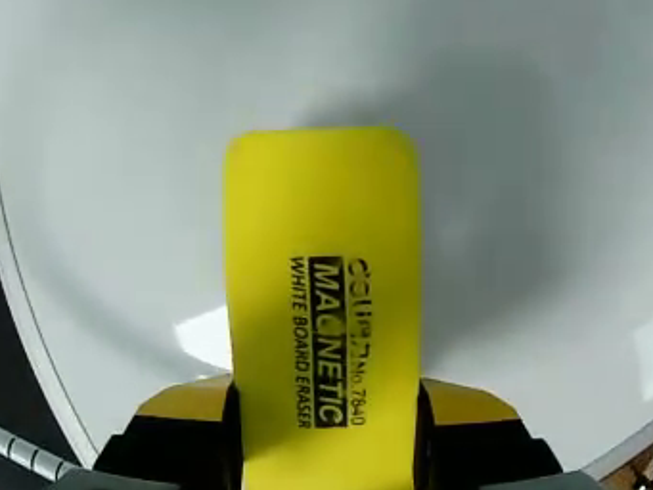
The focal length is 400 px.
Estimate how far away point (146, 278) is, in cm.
15.4
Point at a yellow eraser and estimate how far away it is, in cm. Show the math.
Position in the image: (320, 200)
Opposite edges: (230, 321), (420, 321)
Span in pixels = 420 − 230 = 190 px
Physical span ≈ 4.3 cm
Depth = focal length × physical span ÷ span in pixels = 400 × 4.3 ÷ 190 = 9.1 cm
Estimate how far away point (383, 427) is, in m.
0.09
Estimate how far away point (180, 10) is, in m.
0.16
